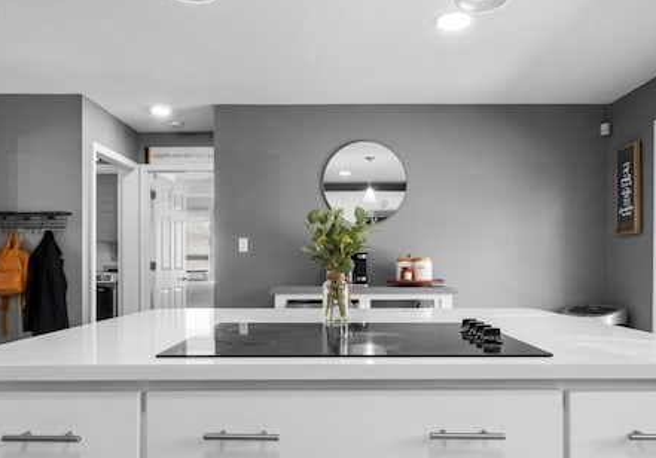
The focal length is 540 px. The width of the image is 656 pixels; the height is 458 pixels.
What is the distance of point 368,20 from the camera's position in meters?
3.03

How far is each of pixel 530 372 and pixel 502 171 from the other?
3.73 meters

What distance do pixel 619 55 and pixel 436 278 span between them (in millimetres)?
2089

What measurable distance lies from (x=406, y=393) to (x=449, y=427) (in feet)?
0.36

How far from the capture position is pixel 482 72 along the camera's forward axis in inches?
148

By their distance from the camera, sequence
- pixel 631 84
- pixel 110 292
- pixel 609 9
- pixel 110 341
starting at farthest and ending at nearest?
pixel 110 292
pixel 631 84
pixel 609 9
pixel 110 341

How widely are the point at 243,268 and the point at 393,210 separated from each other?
4.46 ft

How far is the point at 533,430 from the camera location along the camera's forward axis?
1013 millimetres

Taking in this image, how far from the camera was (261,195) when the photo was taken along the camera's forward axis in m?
4.63

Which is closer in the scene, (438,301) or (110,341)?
(110,341)

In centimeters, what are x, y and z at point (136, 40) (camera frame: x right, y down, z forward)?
(-113, -111, 340)

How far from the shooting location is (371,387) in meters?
1.05

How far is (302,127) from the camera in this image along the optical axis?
4629 millimetres

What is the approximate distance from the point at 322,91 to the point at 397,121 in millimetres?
714

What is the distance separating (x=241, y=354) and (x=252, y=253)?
3.50 m

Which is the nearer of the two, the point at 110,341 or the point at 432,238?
the point at 110,341

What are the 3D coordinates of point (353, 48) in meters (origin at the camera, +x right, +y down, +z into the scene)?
(0.16, -1.11, 3.41)

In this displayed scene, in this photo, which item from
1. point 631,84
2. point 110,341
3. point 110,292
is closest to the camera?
point 110,341

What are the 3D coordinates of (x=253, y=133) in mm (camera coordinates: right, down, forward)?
(-613, -795, 4665)

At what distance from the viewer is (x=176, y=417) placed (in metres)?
1.06

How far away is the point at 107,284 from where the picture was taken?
602cm

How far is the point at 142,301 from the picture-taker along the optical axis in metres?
5.53

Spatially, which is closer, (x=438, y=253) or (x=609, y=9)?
(x=609, y=9)
